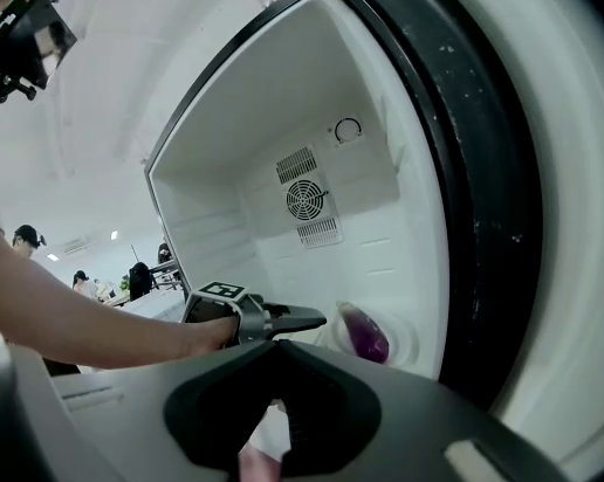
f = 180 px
(1) Could you check which is nearer to the camera, point (395, 266) or point (288, 221)?
Solution: Point (395, 266)
(2) Can you tell how far point (249, 146) is from the camera in m?
Solution: ~0.324 m
(3) Let me know the depth of point (413, 268). Report lengths in m.
Solution: ~0.304 m
